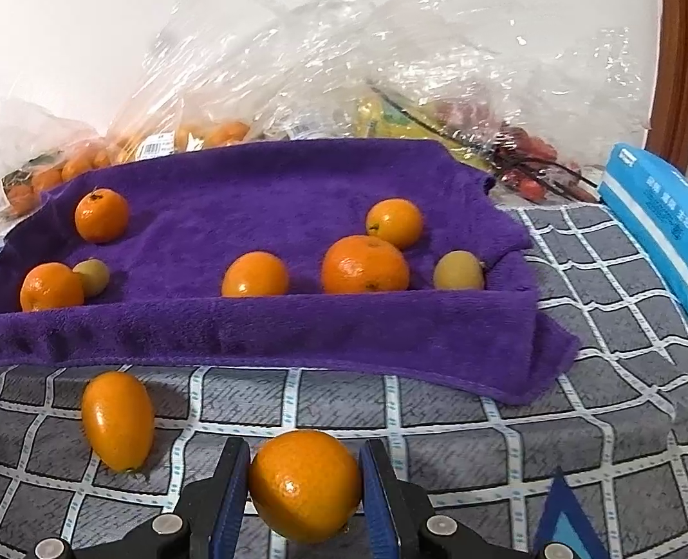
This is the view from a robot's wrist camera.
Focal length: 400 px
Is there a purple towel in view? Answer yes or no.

yes

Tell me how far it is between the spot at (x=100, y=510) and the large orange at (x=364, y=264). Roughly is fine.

0.16 m

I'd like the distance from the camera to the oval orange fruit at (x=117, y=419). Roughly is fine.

0.13 m

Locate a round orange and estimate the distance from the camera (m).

(x=305, y=485), 0.09 m

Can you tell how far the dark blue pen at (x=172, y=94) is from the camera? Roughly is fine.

I can't find the dark blue pen in this picture.

